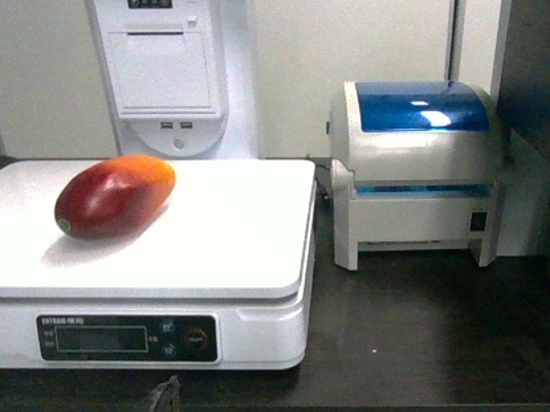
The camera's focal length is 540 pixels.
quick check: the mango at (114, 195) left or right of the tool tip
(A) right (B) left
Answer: B
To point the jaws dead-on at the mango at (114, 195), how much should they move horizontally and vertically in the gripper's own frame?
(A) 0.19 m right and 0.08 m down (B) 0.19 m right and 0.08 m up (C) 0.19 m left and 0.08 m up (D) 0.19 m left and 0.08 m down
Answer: D
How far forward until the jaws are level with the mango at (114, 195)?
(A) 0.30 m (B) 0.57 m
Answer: A
